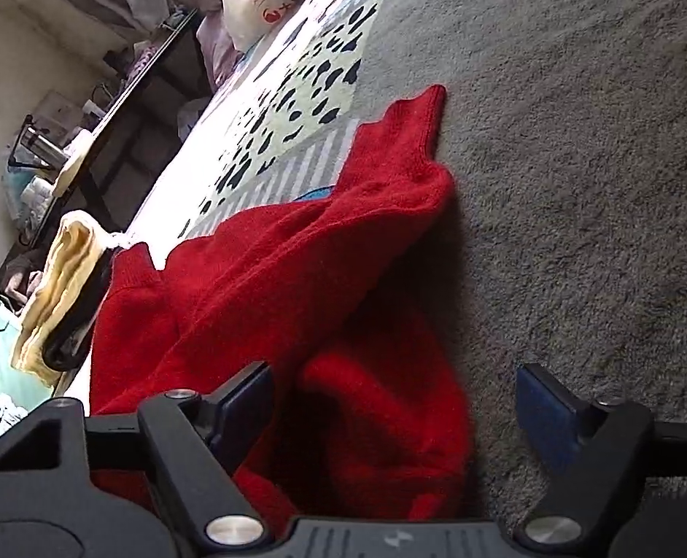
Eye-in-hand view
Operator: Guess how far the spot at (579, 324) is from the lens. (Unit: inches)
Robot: Estimated at 5.9 inches.
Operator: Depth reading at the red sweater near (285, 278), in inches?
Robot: Depth: 6.7 inches.
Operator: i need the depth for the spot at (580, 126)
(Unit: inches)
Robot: Maybe 7.6 inches.
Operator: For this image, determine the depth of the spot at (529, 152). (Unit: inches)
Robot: Estimated at 8.3 inches.
